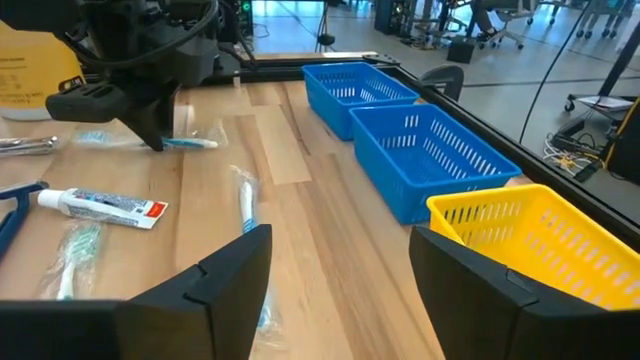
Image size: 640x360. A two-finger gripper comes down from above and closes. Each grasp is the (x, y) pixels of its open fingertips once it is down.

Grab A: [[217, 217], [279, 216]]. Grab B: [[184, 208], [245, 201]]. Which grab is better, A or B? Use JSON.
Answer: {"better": "A", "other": "finger_hits_object"}

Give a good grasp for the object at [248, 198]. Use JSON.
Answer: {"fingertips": [[228, 208], [266, 205]]}

